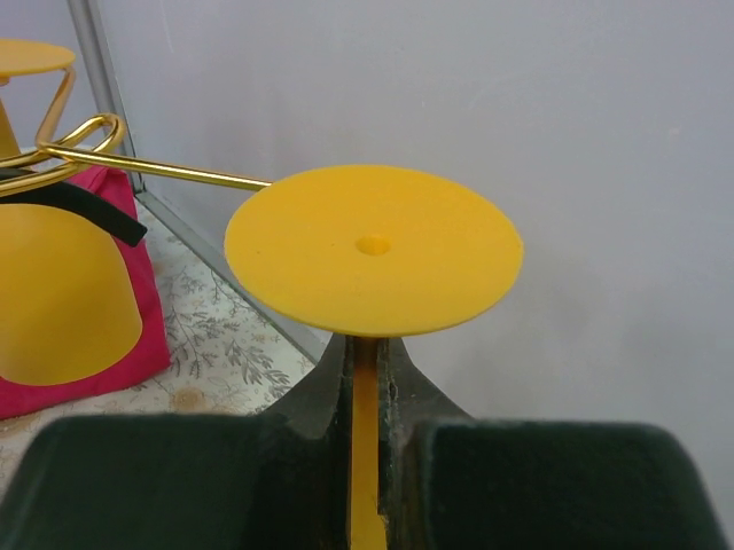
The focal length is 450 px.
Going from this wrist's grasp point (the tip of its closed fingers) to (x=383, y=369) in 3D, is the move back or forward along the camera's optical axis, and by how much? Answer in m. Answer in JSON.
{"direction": "back", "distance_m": 0.044}

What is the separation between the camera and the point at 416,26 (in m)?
0.258

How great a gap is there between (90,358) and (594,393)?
292mm

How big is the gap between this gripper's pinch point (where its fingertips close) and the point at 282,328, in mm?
355

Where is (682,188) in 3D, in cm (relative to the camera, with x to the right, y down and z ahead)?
(13.6, -4.0, 19.4)

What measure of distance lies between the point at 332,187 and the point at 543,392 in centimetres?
23.1

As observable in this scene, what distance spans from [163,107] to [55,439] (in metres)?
0.624

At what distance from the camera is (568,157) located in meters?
0.224

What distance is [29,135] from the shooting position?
0.633 m

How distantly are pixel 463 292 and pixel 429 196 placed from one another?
39mm

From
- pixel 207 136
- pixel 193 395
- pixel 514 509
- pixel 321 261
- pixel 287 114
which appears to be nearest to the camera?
pixel 514 509

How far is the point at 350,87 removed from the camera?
0.314m

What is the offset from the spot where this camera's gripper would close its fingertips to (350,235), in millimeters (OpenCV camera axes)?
(-4, -30, -37)

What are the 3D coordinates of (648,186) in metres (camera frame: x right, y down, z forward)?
(0.127, -0.043, 0.203)

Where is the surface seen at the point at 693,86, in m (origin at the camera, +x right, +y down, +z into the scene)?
(0.129, -0.078, 0.178)

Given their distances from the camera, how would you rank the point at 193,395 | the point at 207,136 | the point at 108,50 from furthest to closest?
the point at 108,50 > the point at 207,136 > the point at 193,395

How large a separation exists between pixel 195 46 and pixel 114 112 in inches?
12.23

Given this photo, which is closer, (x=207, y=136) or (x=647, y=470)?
(x=647, y=470)

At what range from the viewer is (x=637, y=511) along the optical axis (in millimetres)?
30

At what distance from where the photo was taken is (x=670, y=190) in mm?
198

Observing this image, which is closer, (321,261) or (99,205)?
(321,261)

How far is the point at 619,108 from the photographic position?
200 millimetres

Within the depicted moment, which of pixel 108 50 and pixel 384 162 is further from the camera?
pixel 108 50

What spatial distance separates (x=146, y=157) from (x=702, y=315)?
720mm

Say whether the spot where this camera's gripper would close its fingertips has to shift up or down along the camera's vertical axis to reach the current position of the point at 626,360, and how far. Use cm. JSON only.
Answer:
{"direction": "down", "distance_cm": 2.5}

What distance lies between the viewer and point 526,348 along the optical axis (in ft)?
0.952

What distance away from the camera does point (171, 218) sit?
2.176 ft
